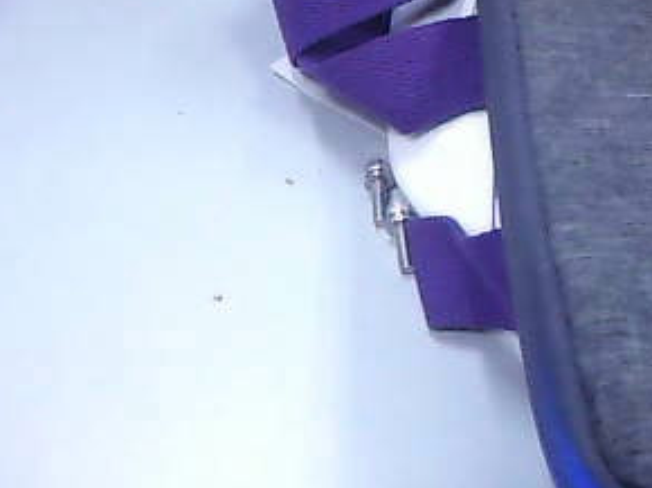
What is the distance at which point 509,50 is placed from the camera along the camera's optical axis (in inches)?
10.65

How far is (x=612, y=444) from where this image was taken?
0.594 ft

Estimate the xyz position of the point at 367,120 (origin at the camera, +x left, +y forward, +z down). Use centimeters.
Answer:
(-1.5, 36.1, -4.4)

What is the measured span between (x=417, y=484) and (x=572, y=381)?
0.072 meters

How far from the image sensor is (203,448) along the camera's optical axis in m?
0.264

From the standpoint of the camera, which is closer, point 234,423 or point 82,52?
point 234,423

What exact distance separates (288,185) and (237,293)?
0.167 ft

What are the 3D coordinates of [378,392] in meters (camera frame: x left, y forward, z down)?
(-0.014, 0.272, 0.039)

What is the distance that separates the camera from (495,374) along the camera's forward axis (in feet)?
0.898

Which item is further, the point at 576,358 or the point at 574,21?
the point at 574,21

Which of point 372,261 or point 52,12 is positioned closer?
point 372,261

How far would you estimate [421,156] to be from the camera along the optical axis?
0.313 meters

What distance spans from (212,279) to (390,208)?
0.060 meters

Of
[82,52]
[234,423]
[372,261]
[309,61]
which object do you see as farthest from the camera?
[82,52]

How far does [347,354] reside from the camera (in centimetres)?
28.3

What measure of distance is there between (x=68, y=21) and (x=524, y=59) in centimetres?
22.7

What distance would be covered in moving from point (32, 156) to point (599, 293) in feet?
0.722

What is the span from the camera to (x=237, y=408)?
272 mm

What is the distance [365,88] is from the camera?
323mm

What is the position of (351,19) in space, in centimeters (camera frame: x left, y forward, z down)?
(-0.9, 34.5, -7.7)

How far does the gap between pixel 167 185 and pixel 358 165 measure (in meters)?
0.063

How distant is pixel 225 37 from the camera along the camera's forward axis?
0.410 meters

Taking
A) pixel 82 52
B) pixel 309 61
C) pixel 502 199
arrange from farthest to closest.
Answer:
pixel 82 52
pixel 309 61
pixel 502 199
